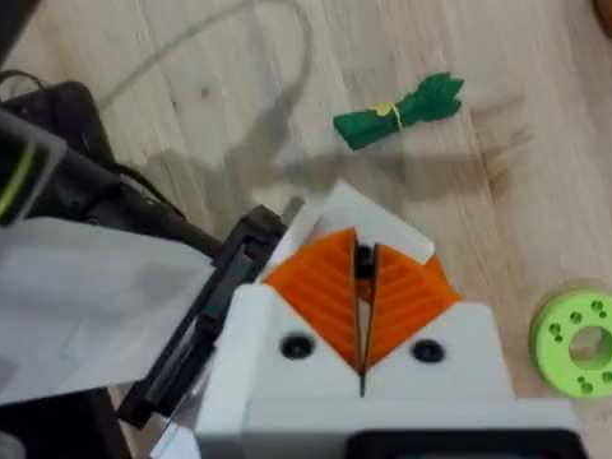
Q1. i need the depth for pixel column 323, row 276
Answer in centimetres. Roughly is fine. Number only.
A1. 17

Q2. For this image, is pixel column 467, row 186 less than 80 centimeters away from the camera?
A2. yes

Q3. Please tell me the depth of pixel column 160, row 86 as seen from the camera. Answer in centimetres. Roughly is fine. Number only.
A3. 39

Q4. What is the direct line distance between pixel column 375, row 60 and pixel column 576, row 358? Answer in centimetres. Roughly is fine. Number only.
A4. 30

